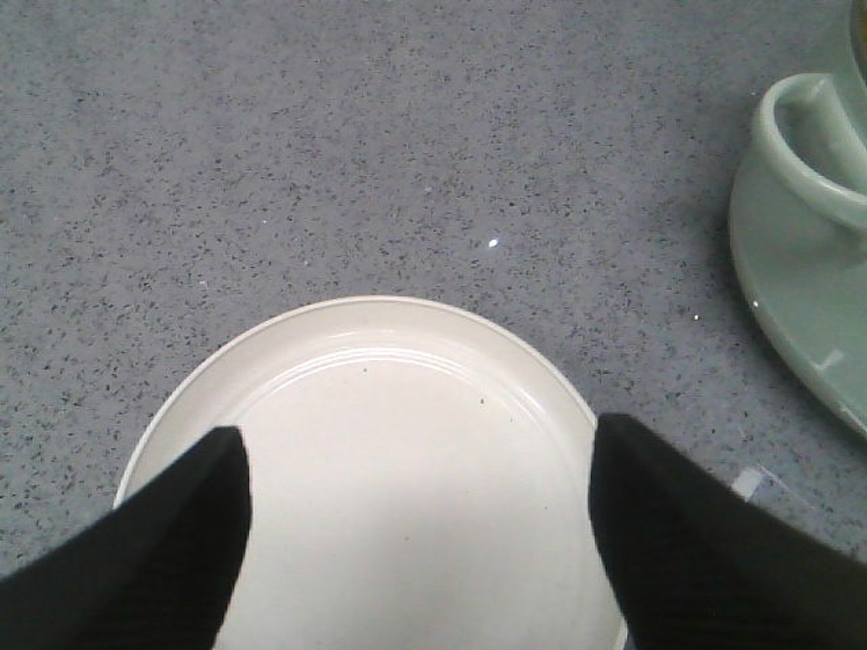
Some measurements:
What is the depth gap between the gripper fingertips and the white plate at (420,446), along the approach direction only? ~14.8 cm
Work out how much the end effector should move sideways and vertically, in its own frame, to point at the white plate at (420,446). 0.3 cm to the right / 9.6 cm down
